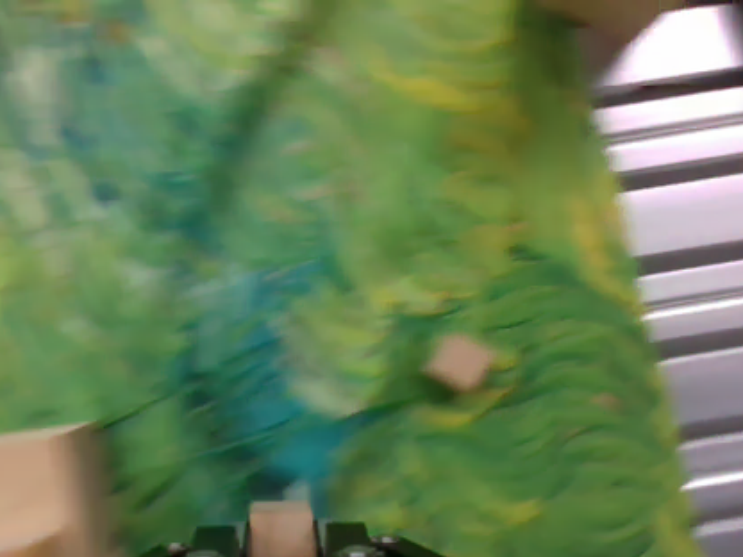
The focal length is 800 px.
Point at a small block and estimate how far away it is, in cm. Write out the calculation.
Position in the image: (458, 366)
Edge pixels: (436, 350), (484, 377)
Size in pixels = √((484 − 436)² + (377 − 350)²) = 55 px
Real size ≈ 2.4 cm
Distance from the camera = focal length × real size / size in pixels = 800 × 2.4 / 55 = 34.9 cm
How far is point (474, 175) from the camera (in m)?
0.375
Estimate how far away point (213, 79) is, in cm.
37.2
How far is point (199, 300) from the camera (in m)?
0.372
